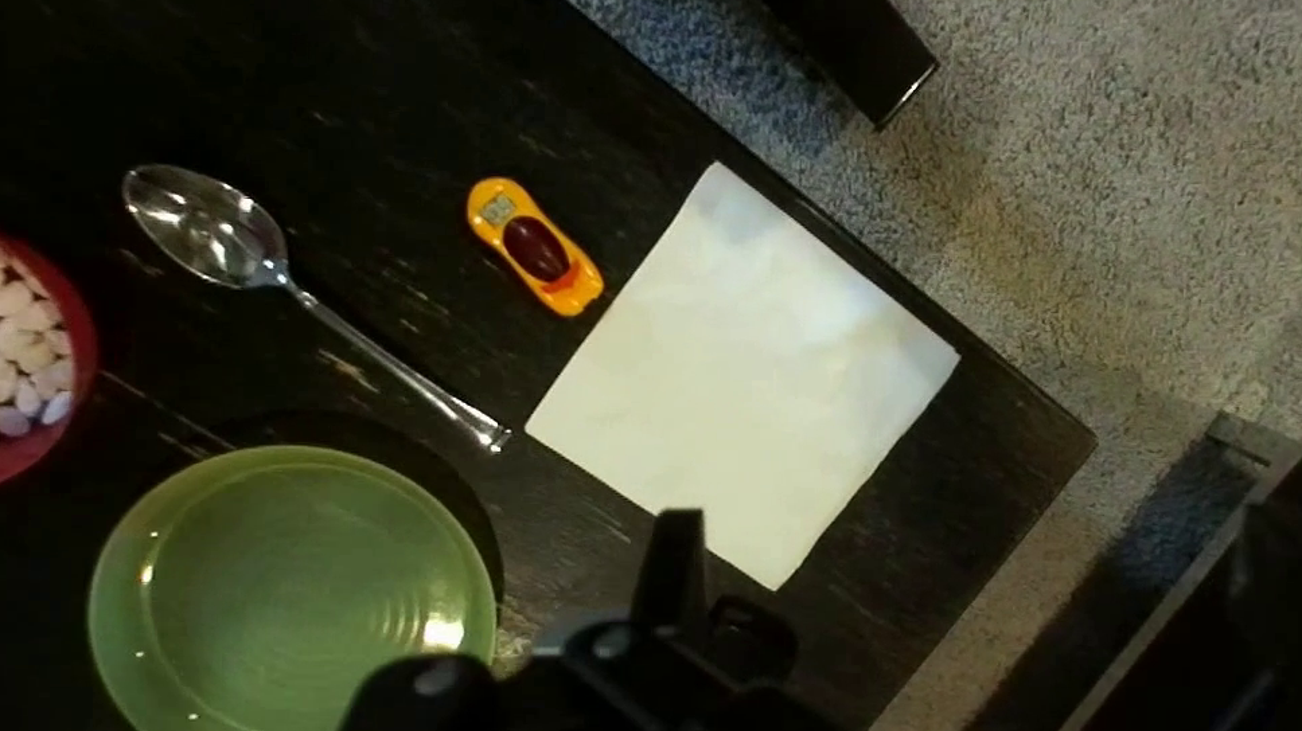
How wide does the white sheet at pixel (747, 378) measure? Approximately 16.4 centimeters
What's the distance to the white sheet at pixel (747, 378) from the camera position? Approximately 51.0 centimeters
